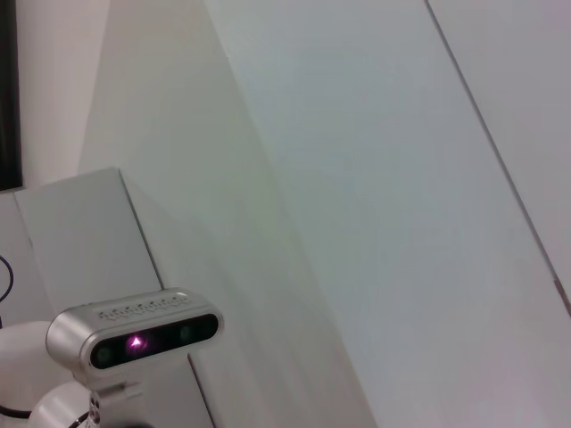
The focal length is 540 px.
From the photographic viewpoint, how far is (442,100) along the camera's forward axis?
475mm

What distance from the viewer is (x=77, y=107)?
157.3 centimetres

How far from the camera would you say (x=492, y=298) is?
499mm

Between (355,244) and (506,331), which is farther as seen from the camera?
(355,244)

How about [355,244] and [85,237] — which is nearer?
[355,244]

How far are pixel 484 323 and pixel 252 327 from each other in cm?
71.6

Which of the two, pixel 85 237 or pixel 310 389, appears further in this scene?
pixel 85 237

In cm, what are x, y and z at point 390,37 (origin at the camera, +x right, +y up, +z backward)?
(9.1, 16.4, -49.8)

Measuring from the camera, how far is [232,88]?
3.048 feet

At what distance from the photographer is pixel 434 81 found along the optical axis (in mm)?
476

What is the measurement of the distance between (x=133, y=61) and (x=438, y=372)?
37.15 inches

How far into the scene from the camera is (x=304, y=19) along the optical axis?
0.578m

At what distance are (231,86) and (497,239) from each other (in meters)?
0.588

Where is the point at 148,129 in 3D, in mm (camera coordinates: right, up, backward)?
(-328, 198, -1244)

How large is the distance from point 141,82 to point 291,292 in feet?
1.899

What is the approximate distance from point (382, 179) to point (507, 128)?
15.1cm

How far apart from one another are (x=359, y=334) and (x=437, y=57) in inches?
13.75

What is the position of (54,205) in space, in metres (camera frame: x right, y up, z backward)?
(-0.583, 0.025, -1.342)

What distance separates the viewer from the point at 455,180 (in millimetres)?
489

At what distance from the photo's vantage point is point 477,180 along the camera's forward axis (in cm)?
47.0

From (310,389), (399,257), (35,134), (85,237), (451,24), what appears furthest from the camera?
(35,134)

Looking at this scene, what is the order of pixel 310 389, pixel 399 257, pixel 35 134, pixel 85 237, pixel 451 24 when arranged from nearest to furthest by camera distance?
1. pixel 451 24
2. pixel 399 257
3. pixel 310 389
4. pixel 85 237
5. pixel 35 134

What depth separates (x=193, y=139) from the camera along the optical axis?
1095mm
